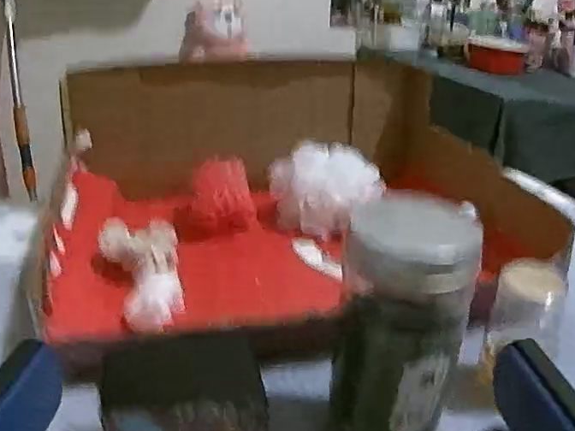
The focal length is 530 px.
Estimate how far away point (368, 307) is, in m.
0.199
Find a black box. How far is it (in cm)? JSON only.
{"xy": [185, 414], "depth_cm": 19.1}
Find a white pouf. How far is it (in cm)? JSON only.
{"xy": [324, 183], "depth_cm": 43.5}
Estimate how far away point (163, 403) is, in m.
0.188
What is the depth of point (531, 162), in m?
1.009
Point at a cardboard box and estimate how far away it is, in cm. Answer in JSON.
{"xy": [480, 183], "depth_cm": 43.8}
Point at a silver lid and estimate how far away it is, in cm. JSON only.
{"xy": [413, 237], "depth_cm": 19.3}
